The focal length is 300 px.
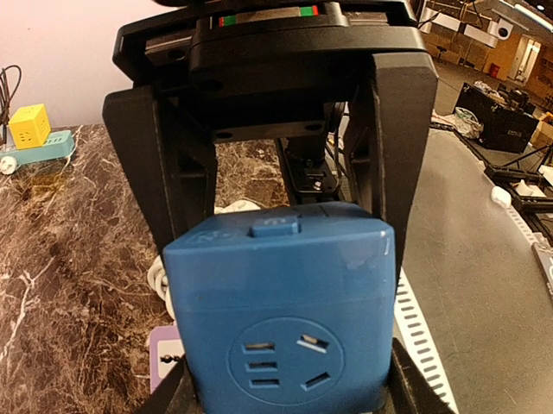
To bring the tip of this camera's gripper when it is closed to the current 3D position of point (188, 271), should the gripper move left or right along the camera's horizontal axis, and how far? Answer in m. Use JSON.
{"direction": "left", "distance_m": 0.022}

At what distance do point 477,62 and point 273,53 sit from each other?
5.754 m

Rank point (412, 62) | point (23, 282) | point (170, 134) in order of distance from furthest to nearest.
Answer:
point (23, 282) → point (170, 134) → point (412, 62)

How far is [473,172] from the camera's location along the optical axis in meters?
0.566

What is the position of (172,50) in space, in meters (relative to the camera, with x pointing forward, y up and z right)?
(0.082, 0.051, -0.031)

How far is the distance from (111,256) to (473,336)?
0.445 m

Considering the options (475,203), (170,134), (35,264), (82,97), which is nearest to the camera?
(170,134)

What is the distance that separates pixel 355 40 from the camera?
0.070m

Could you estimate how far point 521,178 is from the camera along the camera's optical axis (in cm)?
54.7

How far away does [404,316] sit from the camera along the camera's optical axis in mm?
295

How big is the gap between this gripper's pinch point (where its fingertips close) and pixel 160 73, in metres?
0.111

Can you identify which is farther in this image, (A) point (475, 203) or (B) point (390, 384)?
(A) point (475, 203)

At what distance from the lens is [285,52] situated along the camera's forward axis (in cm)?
7.2

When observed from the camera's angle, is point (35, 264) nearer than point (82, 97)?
Yes

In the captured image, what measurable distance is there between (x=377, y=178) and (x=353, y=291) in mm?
32

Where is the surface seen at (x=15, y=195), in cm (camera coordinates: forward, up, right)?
(36.2, 2.1, -41.7)

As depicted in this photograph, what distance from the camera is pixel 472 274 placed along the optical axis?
13.62 inches

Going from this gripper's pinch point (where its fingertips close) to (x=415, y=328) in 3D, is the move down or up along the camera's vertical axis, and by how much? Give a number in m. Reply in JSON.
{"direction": "down", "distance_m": 0.080}

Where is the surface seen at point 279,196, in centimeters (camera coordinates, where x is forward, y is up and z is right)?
(42.9, 1.7, 1.5)

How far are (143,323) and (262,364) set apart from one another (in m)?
0.236

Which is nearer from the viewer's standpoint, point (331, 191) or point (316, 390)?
point (316, 390)

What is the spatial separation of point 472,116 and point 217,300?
3.619m

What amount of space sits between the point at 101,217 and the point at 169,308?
0.180 m

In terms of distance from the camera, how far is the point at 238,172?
1.512 ft

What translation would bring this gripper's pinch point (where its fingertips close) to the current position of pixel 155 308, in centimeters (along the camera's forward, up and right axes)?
(18.4, -4.9, -11.9)

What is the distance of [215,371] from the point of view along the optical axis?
0.241ft

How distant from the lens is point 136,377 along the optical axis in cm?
22.0
